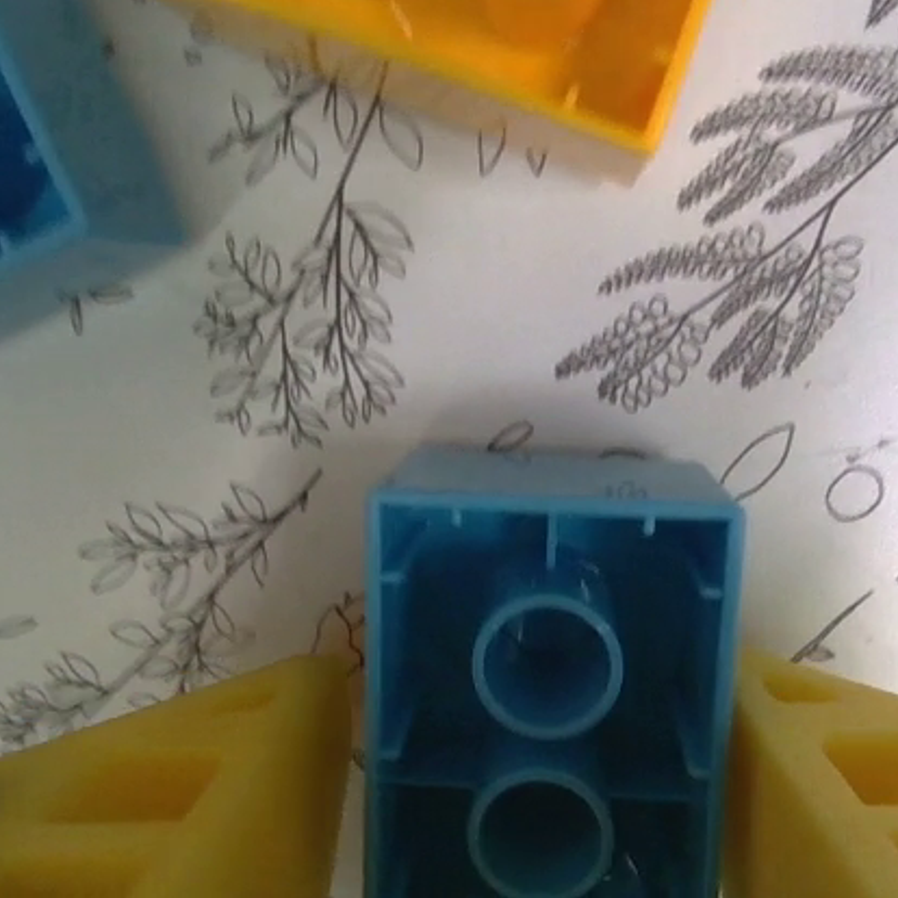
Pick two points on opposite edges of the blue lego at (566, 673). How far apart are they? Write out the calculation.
Physical span ≈ 3.2 cm
Edges: (371, 673), (732, 673)
Apparent span = 732 − 371 = 361 px
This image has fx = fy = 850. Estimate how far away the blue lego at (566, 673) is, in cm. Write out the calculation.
Distance = focal length × physical span / apparent span = 850 × 3.2 / 361 = 7.5 cm
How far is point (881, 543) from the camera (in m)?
0.092
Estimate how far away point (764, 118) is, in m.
0.089
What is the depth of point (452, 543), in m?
0.087
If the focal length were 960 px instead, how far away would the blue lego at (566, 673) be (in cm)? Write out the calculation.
Distance = focal length × physical span / apparent span = 960 × 3.2 / 361 = 8.5 cm
